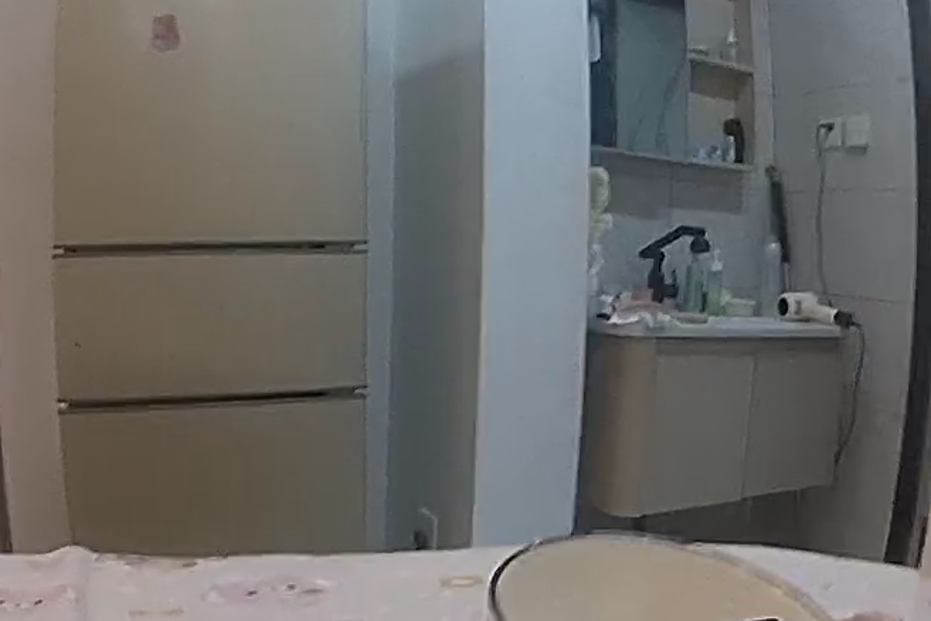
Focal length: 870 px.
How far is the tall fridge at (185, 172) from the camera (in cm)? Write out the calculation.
True span ~ 51.1 cm
Edge pixels: (55, 172), (364, 172)
Span in the image = 364 - 55 = 309 px
Depth = focal length * true span / span in the image = 870 * 51.1 / 309 = 143.9 cm
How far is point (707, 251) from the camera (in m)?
2.156
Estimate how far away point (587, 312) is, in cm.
180.0
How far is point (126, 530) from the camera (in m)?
1.395
